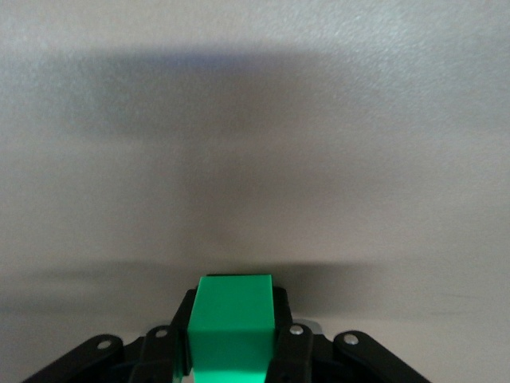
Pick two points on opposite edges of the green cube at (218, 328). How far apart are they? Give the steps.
Physical size ≈ 3.3 cm
Edge pixels: (187, 328), (274, 328)
Size in the image = 274 - 187 = 87 px
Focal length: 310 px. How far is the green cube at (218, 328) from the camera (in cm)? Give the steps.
Depth = focal length * physical size / size in the image = 310 * 3.3 / 87 = 11.8 cm
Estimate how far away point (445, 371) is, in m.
0.163
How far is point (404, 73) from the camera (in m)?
0.111
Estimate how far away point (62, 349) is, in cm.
17.3
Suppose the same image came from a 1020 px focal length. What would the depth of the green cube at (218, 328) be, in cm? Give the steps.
Depth = focal length * physical size / size in the image = 1020 * 3.3 / 87 = 38.7 cm
